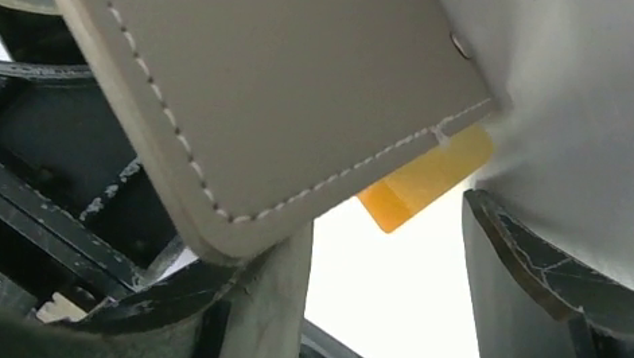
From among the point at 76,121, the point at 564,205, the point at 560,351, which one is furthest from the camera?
the point at 76,121

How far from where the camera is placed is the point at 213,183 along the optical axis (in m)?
0.067

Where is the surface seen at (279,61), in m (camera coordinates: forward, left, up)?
(0.078, 0.005, 0.016)

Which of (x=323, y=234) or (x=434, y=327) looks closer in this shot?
(x=434, y=327)

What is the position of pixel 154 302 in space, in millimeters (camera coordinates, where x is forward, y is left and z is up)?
(83, 22, -16)

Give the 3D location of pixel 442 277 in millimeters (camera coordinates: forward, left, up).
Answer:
(186, -41, -32)

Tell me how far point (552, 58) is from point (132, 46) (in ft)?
0.241

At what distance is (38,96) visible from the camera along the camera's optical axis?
16.5 cm

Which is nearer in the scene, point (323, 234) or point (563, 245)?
point (563, 245)

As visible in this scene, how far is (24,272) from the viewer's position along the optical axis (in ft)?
0.495

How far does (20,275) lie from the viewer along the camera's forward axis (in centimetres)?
14.9

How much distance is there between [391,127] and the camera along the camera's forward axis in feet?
0.297

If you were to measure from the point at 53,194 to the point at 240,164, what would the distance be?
10.5 centimetres

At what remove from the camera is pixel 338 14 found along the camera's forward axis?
0.091m

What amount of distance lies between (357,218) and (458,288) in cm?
5.7

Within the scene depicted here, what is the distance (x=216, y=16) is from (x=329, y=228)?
191 mm

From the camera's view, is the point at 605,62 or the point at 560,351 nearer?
the point at 560,351

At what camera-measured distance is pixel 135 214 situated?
164mm

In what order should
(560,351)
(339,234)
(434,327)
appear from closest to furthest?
(560,351) → (434,327) → (339,234)

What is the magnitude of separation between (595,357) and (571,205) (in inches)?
2.88

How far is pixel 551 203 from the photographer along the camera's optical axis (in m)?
0.122

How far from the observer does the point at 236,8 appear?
0.076 m

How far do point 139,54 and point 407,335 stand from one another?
19.9cm
